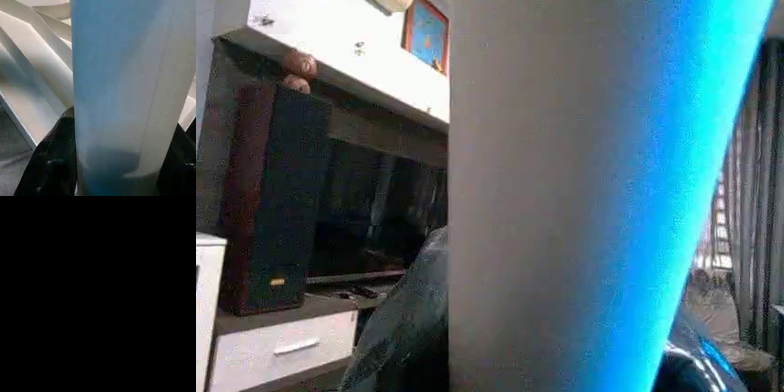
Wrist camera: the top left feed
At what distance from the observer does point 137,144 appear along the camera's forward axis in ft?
0.205

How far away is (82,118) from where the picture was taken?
0.066m

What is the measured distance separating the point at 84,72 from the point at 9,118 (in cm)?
20.5

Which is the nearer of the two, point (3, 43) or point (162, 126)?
point (162, 126)

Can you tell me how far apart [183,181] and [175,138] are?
1.8 cm

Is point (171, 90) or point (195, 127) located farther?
point (195, 127)

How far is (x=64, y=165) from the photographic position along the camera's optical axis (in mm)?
64

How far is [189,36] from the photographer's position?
1.91 inches

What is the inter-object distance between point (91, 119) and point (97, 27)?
0.108 feet

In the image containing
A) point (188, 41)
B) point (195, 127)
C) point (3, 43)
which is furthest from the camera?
point (195, 127)

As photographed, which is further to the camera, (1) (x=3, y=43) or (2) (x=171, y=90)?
(1) (x=3, y=43)

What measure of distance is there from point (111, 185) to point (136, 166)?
0.050 ft

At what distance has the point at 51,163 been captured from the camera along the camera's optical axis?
63mm

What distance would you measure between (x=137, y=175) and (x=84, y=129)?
0.031 meters

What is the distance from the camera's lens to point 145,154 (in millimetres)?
65

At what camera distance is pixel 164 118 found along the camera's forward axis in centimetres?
6.0

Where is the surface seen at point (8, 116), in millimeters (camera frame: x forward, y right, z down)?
(224, -122, 26)

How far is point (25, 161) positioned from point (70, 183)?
15.7 cm

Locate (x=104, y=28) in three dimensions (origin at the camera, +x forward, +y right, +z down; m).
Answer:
(0.048, 0.002, -0.021)

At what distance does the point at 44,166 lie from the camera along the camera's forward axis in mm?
62

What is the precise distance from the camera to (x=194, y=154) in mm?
65

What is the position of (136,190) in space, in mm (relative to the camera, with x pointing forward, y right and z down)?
(73, 17, 42)

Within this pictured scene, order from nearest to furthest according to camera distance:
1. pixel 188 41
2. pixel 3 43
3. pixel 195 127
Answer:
1. pixel 188 41
2. pixel 3 43
3. pixel 195 127
